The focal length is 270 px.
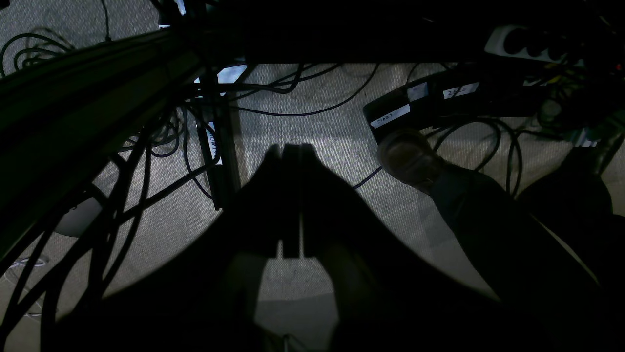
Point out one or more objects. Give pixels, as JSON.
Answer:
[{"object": "shoe", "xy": [408, 156]}]

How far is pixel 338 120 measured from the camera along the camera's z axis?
60.2 centimetres

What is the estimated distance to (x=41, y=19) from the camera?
50.6 cm

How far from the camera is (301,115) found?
59.2 centimetres

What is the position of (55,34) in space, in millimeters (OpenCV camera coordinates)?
(-510, -281, 520)

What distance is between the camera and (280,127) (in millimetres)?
604

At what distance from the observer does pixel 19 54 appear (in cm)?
53.3

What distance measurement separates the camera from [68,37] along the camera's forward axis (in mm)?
523

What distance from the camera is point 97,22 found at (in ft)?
1.679

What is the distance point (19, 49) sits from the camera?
0.529 m
